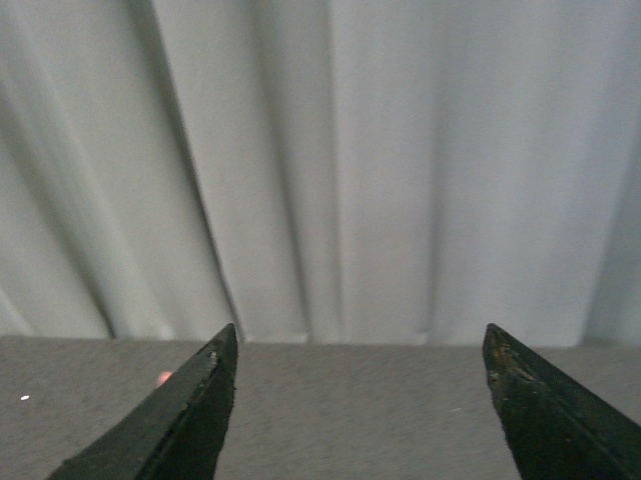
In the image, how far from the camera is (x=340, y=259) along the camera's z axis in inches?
15.53

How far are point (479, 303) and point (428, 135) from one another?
210 mm

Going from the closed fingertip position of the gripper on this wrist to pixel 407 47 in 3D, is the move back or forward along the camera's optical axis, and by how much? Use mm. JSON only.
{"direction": "forward", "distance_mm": 183}

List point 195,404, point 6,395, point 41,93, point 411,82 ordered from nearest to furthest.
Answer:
1. point 195,404
2. point 411,82
3. point 41,93
4. point 6,395

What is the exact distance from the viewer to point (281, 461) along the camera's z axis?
0.37 meters

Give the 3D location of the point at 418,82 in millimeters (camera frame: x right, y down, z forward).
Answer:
(74, -123, 301)

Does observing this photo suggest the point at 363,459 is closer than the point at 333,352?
Yes

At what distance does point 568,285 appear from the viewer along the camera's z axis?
1.324 ft

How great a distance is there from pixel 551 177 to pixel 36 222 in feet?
1.72

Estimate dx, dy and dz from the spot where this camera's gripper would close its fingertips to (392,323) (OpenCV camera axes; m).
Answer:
(0.072, 0.066, 0.347)

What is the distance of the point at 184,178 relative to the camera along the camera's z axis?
14.83 inches

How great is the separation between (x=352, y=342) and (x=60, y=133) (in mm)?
368

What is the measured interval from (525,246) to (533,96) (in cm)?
14.3

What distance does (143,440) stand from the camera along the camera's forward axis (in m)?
0.06

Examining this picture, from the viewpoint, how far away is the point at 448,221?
39.8cm

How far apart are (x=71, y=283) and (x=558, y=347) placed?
57.1 centimetres

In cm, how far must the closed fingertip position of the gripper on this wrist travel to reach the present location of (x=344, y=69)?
23.7

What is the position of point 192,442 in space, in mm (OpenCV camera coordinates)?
(-24, 36, 73)

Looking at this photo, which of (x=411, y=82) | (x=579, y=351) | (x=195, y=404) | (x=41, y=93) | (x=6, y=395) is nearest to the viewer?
(x=195, y=404)

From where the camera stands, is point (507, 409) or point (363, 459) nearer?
point (507, 409)

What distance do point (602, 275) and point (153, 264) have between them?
1.621ft

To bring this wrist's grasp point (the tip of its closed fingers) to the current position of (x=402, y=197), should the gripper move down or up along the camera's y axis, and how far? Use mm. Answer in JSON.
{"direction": "up", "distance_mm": 64}

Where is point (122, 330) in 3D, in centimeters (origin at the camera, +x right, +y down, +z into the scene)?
(-26.2, 11.4, 52.5)

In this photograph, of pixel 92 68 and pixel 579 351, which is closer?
pixel 92 68

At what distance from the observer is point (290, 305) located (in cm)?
45.1

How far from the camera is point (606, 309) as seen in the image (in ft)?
1.51

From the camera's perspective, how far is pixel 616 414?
0.225 ft
